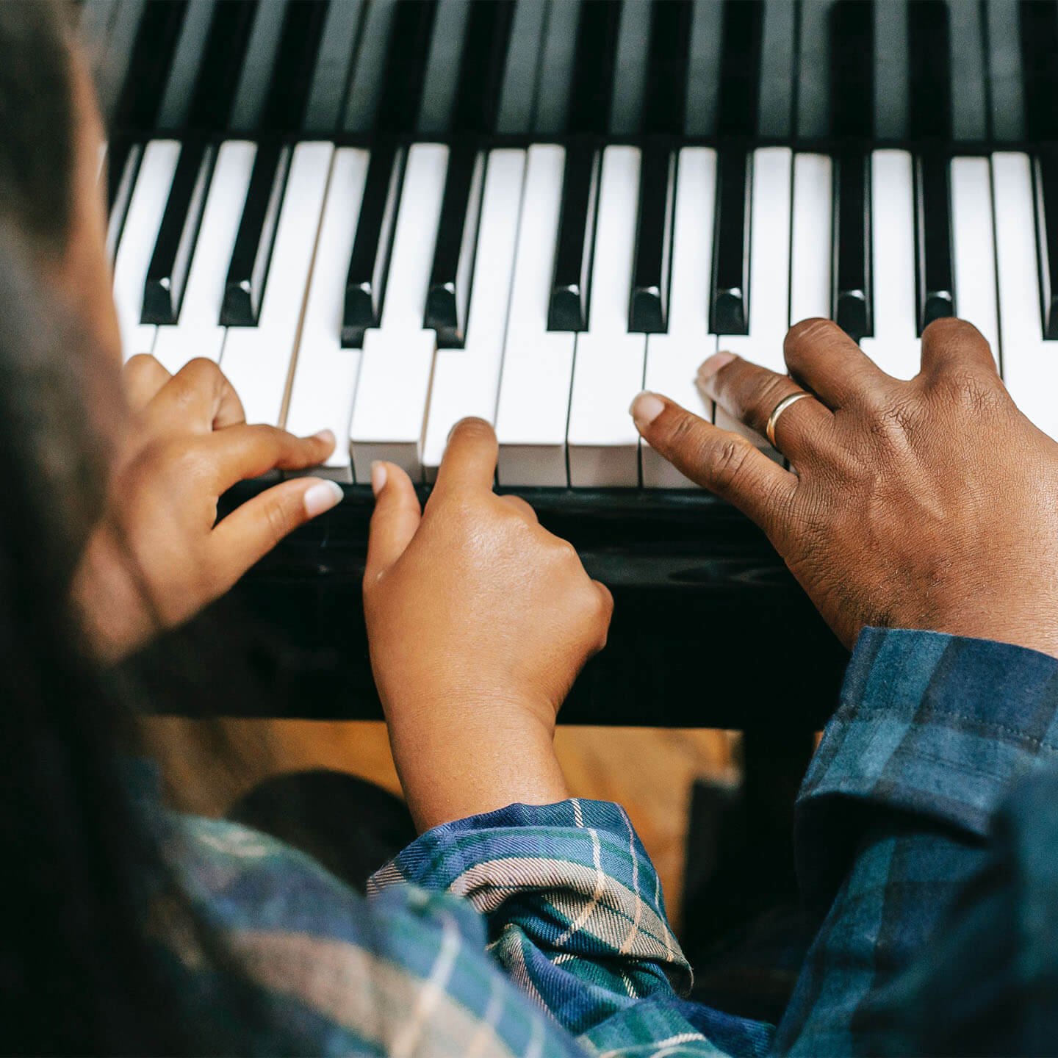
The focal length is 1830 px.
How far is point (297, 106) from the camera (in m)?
0.670
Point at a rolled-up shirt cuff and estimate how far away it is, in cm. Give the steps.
Location: (552, 880)
Edge pixels: (416, 839), (666, 918)
Size in the image = √((666 − 416)² + (918 − 839)²) = 262 px
Real size ≈ 7.5 cm
Depth = focal length × real size / size in the image = 1830 × 7.5 / 262 = 52.4 cm
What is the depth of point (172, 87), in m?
0.665
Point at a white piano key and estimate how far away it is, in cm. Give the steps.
Location: (534, 341)
Edge pixels: (531, 483), (541, 144)
Size in the image = √((541 − 531)² + (483 − 144)²) = 339 px
Real size ≈ 11.3 cm
Depth = focal length × real size / size in the image = 1830 × 11.3 / 339 = 61.0 cm
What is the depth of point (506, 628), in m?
0.575
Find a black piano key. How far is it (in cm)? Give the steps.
Location: (372, 245)
Edge pixels: (353, 347), (391, 146)
Size in the image = √((391 − 353)² + (347 − 146)²) = 205 px
Real size ≈ 7.1 cm
Depth = focal length × real size / size in the image = 1830 × 7.1 / 205 = 63.4 cm
